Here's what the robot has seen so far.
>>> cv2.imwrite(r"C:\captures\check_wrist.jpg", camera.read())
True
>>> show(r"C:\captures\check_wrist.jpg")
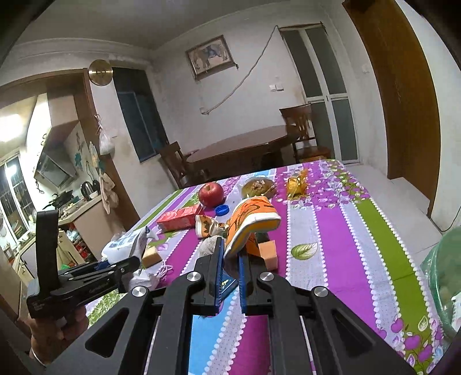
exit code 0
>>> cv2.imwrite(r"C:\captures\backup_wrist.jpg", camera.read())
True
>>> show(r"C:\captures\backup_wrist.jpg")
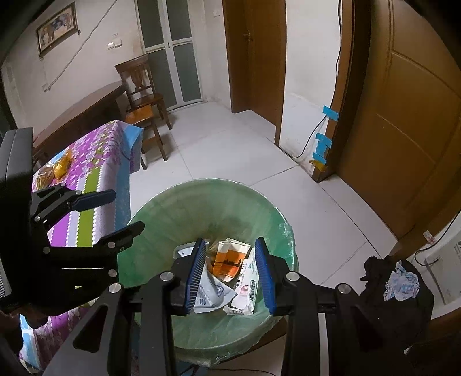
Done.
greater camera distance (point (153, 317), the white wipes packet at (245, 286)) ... white wipes packet at (245, 286)
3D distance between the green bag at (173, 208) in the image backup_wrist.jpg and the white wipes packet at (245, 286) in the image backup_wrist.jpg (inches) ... 7
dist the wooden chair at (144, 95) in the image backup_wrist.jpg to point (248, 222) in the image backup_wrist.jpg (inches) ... 92
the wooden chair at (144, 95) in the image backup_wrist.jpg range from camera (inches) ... 72
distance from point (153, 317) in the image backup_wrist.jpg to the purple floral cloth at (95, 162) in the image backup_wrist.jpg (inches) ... 18
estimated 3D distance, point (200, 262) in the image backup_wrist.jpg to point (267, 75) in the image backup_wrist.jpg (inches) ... 74
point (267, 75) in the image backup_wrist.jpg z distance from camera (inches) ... 57
